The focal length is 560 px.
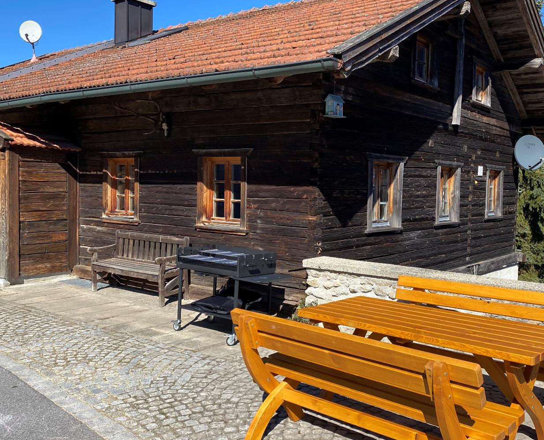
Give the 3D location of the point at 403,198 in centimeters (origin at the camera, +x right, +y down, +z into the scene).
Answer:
(227, -37, 951)

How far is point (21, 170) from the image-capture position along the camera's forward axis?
966 centimetres

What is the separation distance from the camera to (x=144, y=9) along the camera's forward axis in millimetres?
13629

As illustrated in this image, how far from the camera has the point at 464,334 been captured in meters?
3.77

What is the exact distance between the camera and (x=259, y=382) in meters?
3.95

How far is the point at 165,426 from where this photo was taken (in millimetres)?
4238

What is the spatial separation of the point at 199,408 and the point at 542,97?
11.9 metres

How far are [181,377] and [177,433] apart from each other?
119 centimetres

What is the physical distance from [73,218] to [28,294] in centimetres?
203

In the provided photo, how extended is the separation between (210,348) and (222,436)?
2208 mm

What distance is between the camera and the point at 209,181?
888cm

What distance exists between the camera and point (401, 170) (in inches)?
370

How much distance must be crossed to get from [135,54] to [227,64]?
4.06 m

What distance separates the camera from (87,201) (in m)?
10.7

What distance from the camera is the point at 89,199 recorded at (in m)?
10.6

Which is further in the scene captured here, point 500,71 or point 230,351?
point 500,71

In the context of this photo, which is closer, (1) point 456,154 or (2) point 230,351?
(2) point 230,351

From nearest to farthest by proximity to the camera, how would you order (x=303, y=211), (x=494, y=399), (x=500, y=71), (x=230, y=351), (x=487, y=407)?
1. (x=487, y=407)
2. (x=494, y=399)
3. (x=230, y=351)
4. (x=303, y=211)
5. (x=500, y=71)

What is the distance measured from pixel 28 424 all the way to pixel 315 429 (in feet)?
7.10

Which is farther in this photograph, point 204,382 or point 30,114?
point 30,114

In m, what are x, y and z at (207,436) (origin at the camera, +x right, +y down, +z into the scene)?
(-0.46, 1.56, 4.07)

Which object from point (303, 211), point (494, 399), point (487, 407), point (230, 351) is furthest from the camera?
point (303, 211)

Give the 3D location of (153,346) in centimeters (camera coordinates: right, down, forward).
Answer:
(-132, 141, 630)
